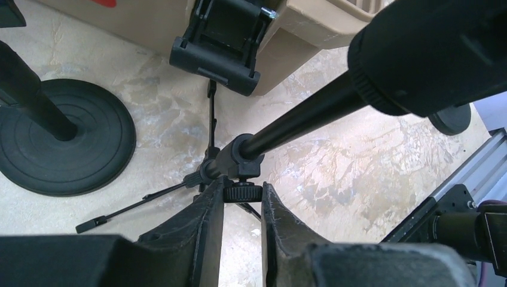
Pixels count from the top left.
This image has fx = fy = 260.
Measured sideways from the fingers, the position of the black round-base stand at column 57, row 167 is 0.164 m to the left.
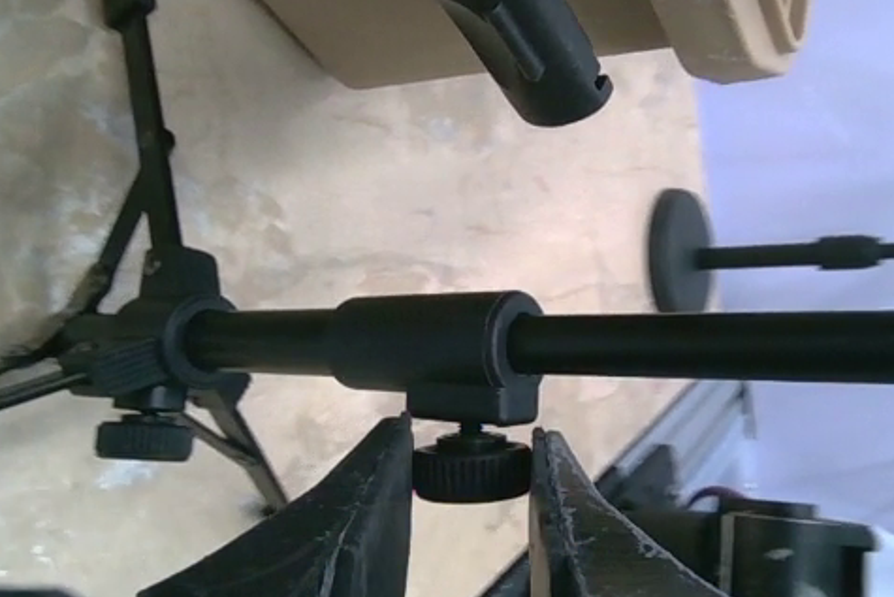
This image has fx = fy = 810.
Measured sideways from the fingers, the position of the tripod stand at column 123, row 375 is 0.071 m to the left.
